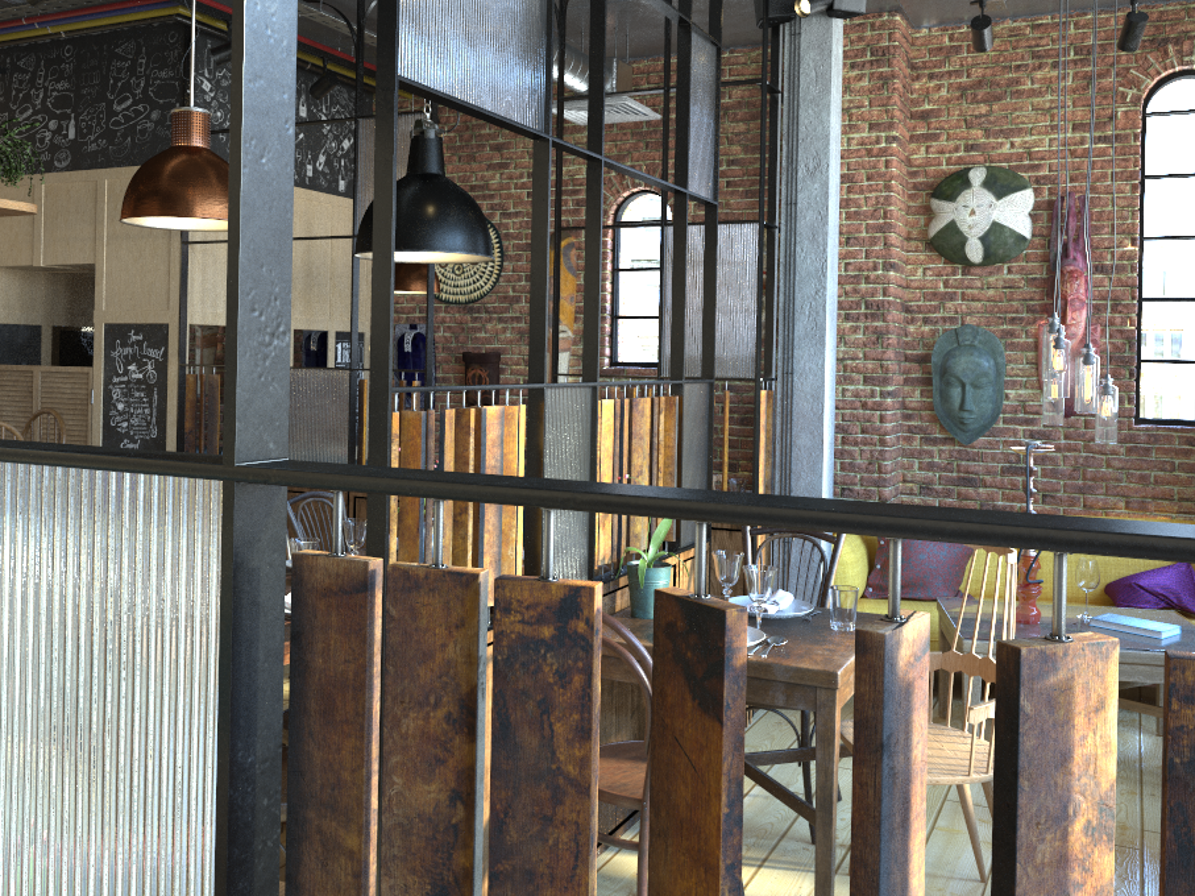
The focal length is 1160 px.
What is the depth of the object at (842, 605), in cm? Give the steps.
Endpoints: (844, 585), (842, 631)
Real size ≈ 13.5 cm
Apparent size = √((844 - 842)² + (631 - 585)²) = 46 px
Distance from the camera = focal length × real size / apparent size = 1160 × 13.5 / 46 = 340.4 cm
